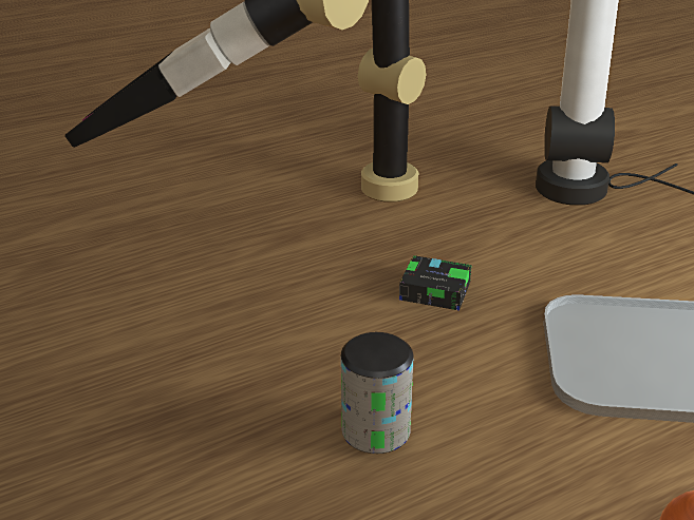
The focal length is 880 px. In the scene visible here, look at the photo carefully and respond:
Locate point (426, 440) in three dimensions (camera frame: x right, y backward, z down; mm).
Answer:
(85, -944, 193)

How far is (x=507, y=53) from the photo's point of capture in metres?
2.02

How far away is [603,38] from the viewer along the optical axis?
1.29 metres

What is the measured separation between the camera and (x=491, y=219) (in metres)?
1.35

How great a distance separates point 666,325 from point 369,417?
0.44 m

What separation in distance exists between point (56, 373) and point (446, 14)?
158.6cm

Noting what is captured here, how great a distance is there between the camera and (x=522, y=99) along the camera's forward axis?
1.77 meters

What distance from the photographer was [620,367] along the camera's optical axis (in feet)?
3.42

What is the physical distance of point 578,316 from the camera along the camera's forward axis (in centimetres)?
113.0

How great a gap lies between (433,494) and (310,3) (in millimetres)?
497

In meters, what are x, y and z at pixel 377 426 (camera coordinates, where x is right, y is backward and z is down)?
(0.031, -0.902, 0.171)

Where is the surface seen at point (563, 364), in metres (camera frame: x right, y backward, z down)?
(0.257, -1.048, 0.124)

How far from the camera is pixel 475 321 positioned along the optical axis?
1.13 metres

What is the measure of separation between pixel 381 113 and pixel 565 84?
28.3 cm

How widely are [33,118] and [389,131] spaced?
2.523 ft

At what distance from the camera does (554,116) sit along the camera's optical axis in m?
1.35

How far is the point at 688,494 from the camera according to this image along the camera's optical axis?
0.79m

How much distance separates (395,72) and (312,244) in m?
0.28
